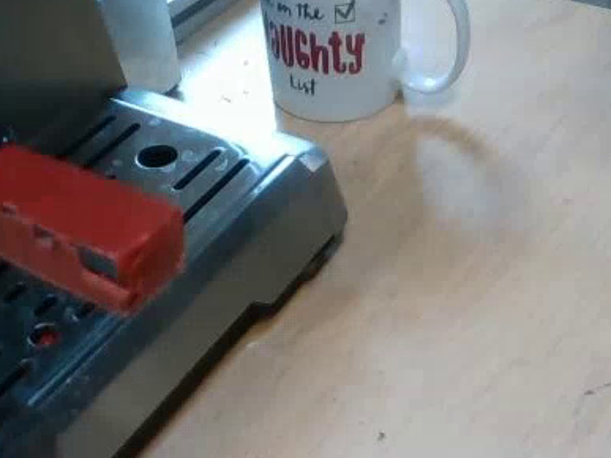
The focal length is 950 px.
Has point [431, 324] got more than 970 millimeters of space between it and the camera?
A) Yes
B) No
B)

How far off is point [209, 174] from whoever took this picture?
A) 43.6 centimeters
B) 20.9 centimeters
A)

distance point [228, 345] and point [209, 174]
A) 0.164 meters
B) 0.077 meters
B)

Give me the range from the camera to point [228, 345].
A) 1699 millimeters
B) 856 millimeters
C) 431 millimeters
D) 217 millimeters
C)

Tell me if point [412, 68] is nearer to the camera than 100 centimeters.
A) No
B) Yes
B)

